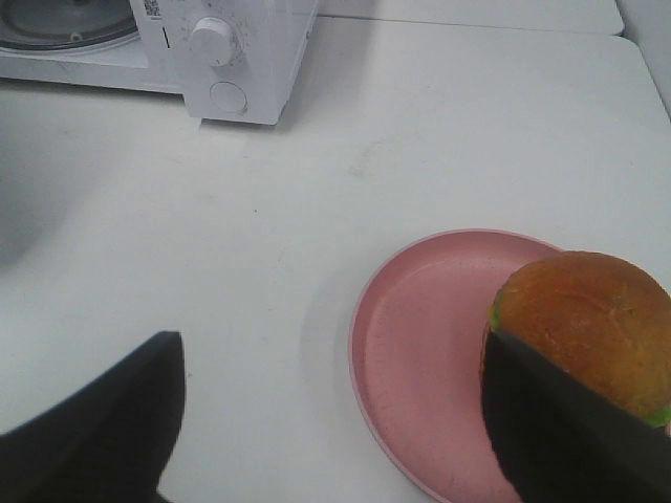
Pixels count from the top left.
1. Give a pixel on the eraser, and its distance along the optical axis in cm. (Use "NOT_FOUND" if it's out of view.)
NOT_FOUND
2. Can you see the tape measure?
Nope
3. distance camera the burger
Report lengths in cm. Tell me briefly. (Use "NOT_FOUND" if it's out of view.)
Measured from the camera, the burger is 26.7cm away.
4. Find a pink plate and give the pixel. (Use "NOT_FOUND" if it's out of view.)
(420, 347)
